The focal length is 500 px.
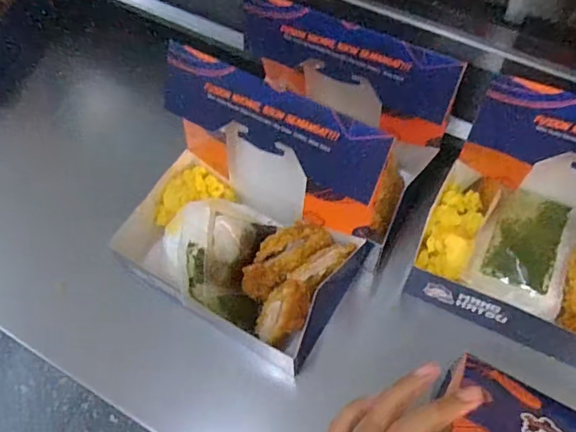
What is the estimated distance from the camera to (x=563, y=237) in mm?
381

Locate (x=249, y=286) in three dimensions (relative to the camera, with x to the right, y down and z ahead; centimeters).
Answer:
(-3.0, 5.6, 39.1)

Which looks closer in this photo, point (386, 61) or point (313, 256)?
point (386, 61)

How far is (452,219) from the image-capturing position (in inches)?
16.52

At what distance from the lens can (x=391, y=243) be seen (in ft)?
1.45

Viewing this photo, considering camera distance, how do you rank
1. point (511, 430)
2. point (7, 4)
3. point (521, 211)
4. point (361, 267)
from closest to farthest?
point (511, 430) < point (521, 211) < point (361, 267) < point (7, 4)

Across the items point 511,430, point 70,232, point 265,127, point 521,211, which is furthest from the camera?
point 70,232

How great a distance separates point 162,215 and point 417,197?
226mm

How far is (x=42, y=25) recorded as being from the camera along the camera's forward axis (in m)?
0.68

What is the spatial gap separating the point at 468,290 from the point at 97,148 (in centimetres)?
65.1

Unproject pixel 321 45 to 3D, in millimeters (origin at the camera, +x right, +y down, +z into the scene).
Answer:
(26, -128, 374)

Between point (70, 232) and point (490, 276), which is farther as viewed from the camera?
point (70, 232)

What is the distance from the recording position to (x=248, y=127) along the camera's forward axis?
1.158 feet

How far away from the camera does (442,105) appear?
1.156ft

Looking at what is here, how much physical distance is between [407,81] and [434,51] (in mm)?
26

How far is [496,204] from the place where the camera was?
15.52 inches

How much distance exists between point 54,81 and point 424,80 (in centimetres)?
58.4

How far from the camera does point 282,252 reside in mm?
401

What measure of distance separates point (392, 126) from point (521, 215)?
125 millimetres

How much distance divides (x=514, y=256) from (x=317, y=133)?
18.3 cm

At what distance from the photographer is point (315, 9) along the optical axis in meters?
0.37

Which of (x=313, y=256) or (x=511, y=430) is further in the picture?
(x=313, y=256)

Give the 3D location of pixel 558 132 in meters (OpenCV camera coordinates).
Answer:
(0.178, -0.055, 0.327)
